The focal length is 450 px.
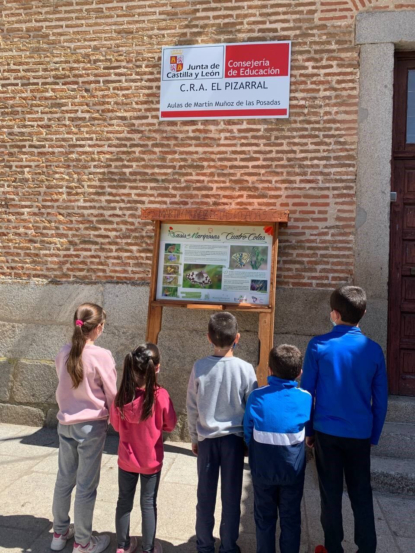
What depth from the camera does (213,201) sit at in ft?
16.3

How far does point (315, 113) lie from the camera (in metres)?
4.79

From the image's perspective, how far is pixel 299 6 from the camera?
191 inches

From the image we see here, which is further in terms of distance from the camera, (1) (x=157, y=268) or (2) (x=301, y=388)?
(1) (x=157, y=268)

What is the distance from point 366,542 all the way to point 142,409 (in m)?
1.57

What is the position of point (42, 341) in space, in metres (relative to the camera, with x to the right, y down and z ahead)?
(-1.93, 0.75, 5.27)

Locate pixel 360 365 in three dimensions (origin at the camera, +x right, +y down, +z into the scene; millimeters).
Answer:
(925, 540, 2730)

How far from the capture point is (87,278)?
5211 mm

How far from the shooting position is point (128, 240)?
5117 millimetres

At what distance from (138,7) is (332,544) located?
553cm

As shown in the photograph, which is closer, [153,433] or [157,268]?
[153,433]

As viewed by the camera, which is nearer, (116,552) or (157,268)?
(116,552)

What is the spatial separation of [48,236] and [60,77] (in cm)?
187

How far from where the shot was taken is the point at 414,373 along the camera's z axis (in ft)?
15.7

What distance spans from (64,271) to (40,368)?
1146 millimetres

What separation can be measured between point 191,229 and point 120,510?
2.66 meters

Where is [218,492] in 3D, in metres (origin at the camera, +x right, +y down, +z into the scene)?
(0.09, 1.80, 3.77)

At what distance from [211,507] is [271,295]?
6.82 feet

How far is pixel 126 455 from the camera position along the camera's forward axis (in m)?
2.73

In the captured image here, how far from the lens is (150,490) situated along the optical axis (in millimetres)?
2756

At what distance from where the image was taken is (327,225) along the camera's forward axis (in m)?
4.73
